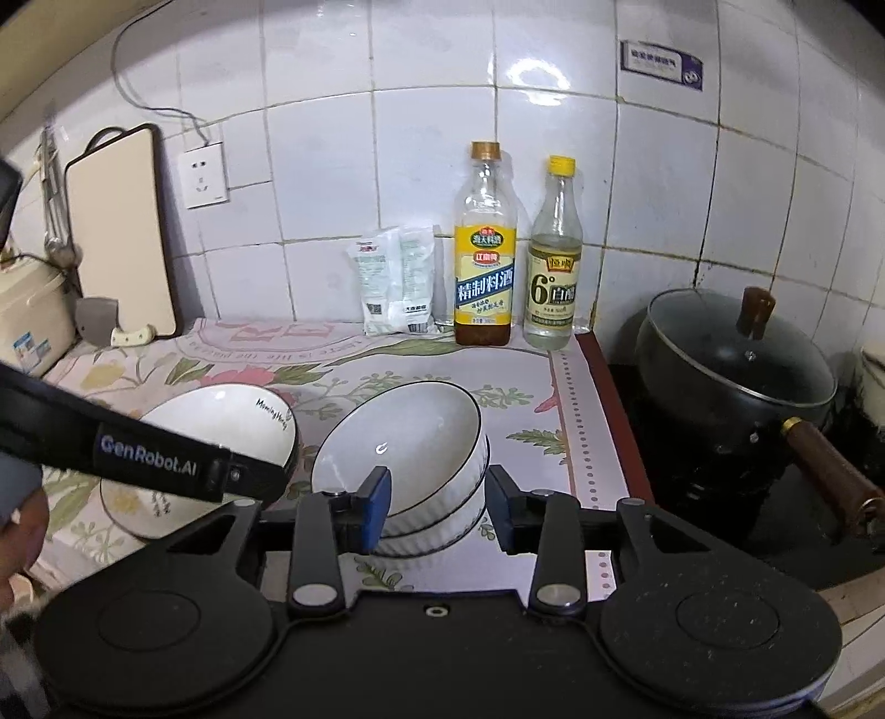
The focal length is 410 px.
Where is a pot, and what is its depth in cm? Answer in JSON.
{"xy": [726, 368], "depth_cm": 31.1}
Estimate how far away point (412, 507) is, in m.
0.21
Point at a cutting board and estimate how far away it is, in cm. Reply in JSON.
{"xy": [118, 233], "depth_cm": 51.2}
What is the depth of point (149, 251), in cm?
52.5
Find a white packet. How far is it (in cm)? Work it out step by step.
Location: (394, 258)
Endpoints: (391, 228), (393, 333)
Size in the image = sqrt((393 - 391)**2 + (333 - 228)**2) = 105 px
Real size ~ 14.1 cm
Depth = focal length * real size / size in the image = 410 * 14.1 / 105 = 55.1 cm
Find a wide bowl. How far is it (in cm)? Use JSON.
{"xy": [422, 430], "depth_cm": 29.1}
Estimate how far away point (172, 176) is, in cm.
48.9
